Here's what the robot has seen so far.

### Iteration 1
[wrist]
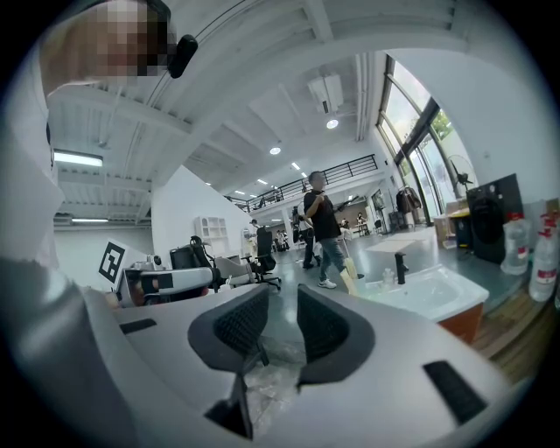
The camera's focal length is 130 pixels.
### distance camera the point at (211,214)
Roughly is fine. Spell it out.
Three hundred ninety-seven centimetres.


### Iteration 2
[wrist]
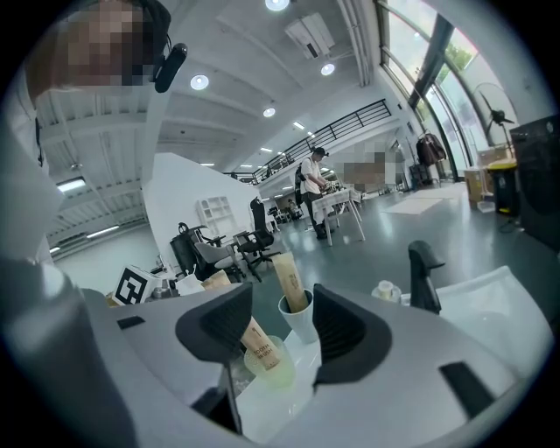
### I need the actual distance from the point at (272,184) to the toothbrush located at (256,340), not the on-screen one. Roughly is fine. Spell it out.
Six hundred ninety-five centimetres.

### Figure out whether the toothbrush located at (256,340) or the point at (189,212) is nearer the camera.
The toothbrush located at (256,340).

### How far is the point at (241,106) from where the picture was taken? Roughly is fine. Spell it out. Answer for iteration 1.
One hundred fifteen centimetres.

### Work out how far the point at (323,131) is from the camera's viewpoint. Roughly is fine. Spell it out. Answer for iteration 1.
Five hundred sixty-nine centimetres.

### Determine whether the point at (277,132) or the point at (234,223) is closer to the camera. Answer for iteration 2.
The point at (234,223).

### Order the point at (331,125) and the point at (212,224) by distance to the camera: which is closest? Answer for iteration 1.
The point at (212,224).

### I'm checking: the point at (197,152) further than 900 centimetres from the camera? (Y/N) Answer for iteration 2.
N.

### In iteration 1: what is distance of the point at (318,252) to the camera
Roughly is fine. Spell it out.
Two hundred twenty-four centimetres.

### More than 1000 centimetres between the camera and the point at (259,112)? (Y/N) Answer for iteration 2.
N.

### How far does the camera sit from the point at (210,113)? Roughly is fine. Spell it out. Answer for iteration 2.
Four hundred thirty-eight centimetres.

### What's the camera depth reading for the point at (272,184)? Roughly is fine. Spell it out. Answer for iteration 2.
Six hundred seventy-eight centimetres.

